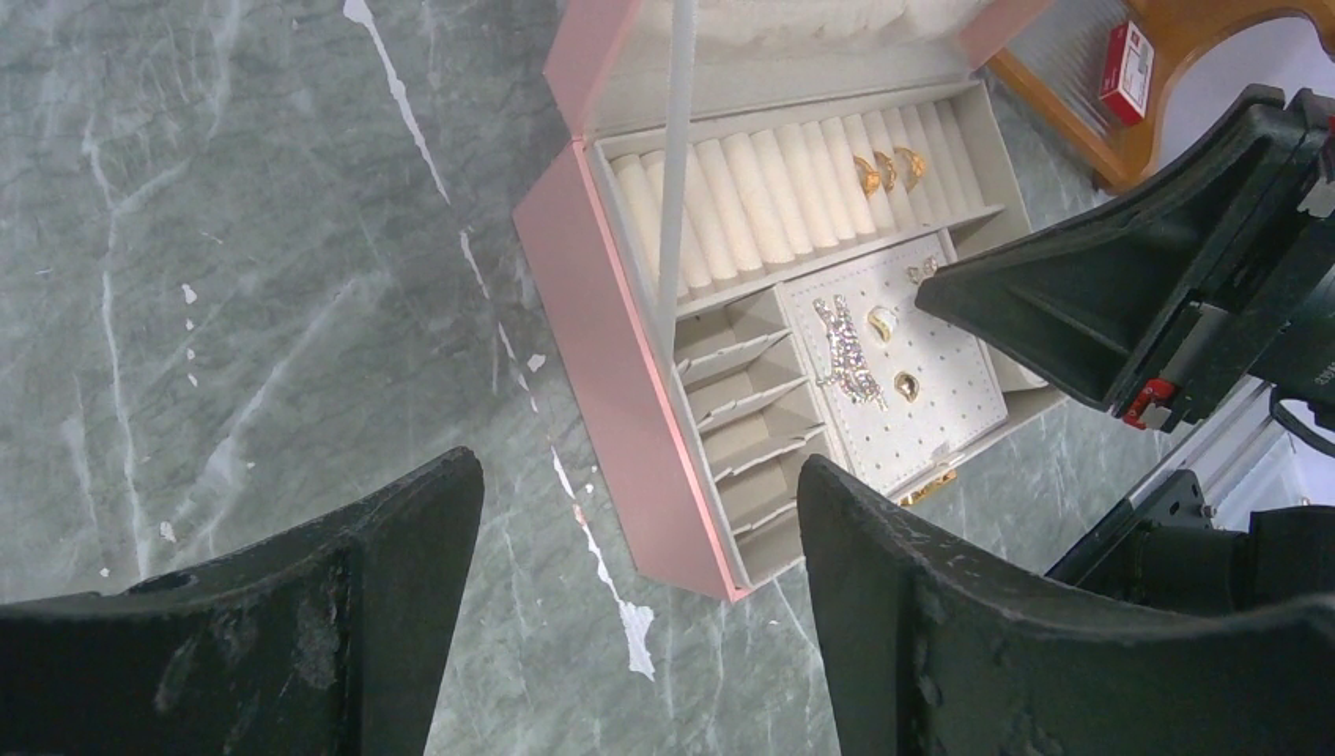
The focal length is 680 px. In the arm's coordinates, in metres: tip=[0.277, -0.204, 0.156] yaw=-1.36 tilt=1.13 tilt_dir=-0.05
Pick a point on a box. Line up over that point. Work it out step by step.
Box: at (674, 370)
Spot straight below the gripper: (476, 478)
Error right in the image ~ 0.044 m
Error up in the image ~ 0.035 m
Image right, in the arm's axes = (cos(yaw), sin(yaw)) = (cos(-1.36), sin(-1.36)) = (0.209, -0.978)
Image up, in the arm's axes = (-sin(yaw), cos(yaw)) = (0.978, 0.209)
Move = error right * image right + error up * image up = 0.044 * (0.209, -0.978) + 0.035 * (0.978, 0.209) = (0.043, -0.036) m
Target = tip + move = (0.277, -0.204) + (0.043, -0.036) = (0.320, -0.240) m
Length of the move = sqrt(0.043**2 + (-0.036)**2) = 0.056 m
Lined up before moving (within 0.02 m)? 0.056 >= 0.02, so no
